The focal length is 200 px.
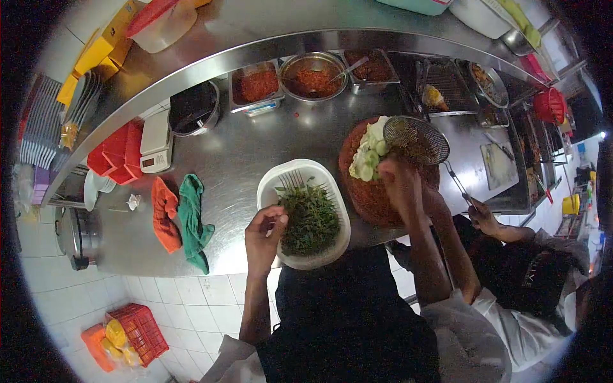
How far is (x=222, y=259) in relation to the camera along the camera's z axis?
1.721ft

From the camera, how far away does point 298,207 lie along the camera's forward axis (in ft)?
1.71

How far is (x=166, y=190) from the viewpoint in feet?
1.69

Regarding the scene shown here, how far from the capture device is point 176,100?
0.48 metres

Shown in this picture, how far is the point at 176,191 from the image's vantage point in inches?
20.98

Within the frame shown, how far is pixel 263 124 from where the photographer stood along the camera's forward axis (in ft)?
1.92

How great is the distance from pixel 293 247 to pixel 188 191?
0.37 m

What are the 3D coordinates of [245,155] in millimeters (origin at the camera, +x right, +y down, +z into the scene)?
(-205, -97, 588)

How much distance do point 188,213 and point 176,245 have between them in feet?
0.44

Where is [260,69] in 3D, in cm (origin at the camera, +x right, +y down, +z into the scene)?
(-15.8, -36.4, 51.8)

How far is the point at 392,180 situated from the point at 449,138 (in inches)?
22.51

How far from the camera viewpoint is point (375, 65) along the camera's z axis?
0.55 meters

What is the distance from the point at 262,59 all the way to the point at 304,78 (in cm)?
15.2

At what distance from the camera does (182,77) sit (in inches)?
20.80

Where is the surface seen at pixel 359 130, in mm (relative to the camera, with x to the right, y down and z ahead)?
(143, -164, 556)

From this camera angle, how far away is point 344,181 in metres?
0.51
